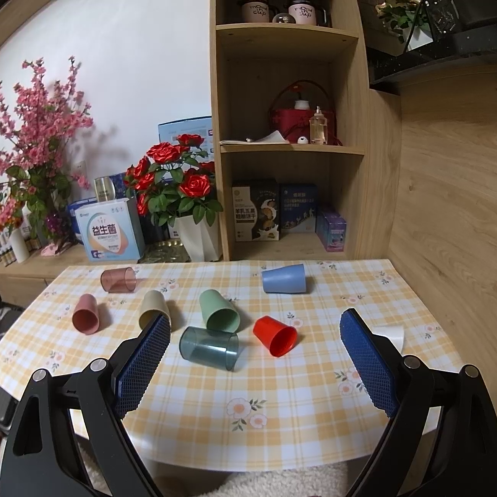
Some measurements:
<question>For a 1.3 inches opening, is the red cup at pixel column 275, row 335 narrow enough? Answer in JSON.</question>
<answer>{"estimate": false}</answer>
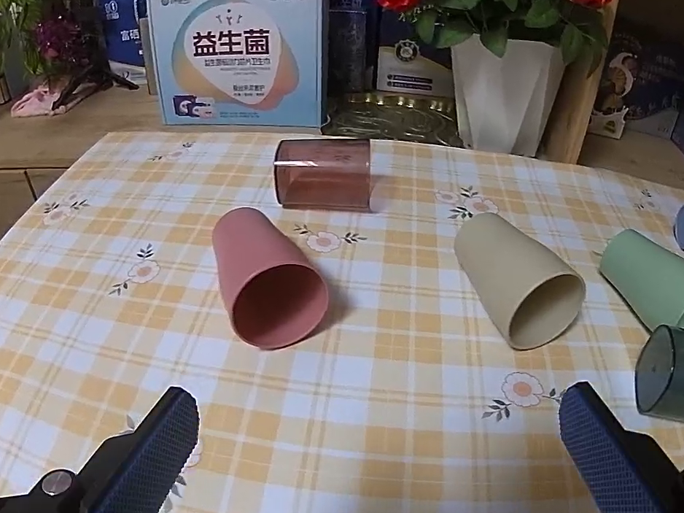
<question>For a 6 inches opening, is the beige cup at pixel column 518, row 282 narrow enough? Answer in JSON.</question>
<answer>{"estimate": true}</answer>
